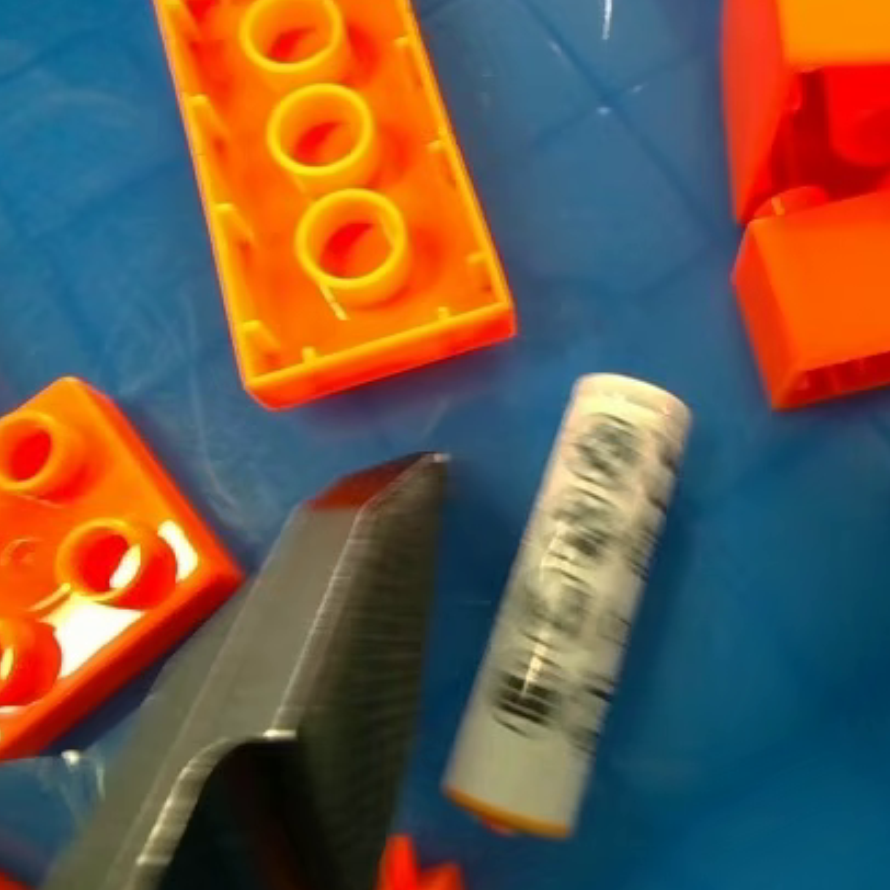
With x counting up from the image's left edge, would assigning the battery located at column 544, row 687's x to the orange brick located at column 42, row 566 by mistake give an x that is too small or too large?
too large

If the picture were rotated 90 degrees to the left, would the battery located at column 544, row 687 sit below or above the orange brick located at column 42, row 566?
above

